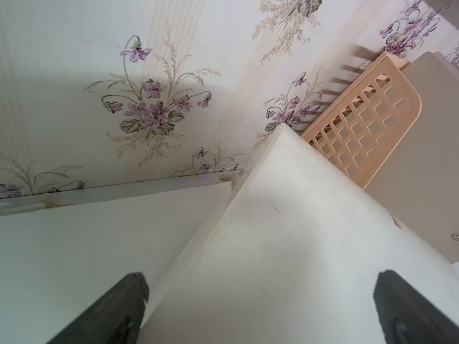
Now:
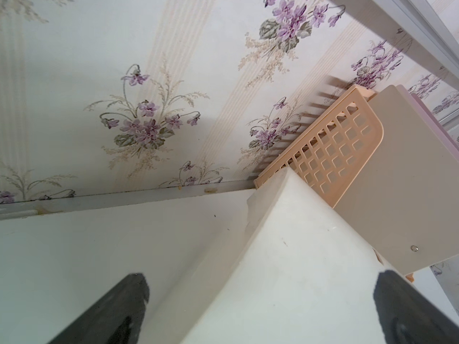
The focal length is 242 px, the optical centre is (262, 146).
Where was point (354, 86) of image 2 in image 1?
[385, 54]
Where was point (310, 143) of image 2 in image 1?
[333, 123]
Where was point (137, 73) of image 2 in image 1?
[138, 47]
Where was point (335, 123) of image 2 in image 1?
[362, 98]
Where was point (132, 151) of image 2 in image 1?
[141, 138]
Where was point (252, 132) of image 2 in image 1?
[269, 114]
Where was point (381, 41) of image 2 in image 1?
[417, 0]
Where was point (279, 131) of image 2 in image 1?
[298, 112]
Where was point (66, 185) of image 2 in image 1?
[73, 176]
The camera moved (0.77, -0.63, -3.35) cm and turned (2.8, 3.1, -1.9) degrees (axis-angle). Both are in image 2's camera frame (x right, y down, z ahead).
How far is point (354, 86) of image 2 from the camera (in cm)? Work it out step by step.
In image 1: (385, 54)
Lens distortion: small, but non-square pixels can throw off triangulation
Depth by eye ~ 35.2 cm
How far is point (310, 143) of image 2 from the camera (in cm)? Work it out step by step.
In image 1: (333, 123)
Lens distortion: small
With the camera's turn undone = (333, 123) rotated by (-2.8, -3.1, 1.9) degrees = (319, 137)
Shift in x = 319 - 310 = 9 px, too small to triangulate
Depth by eye ~ 42.6 cm
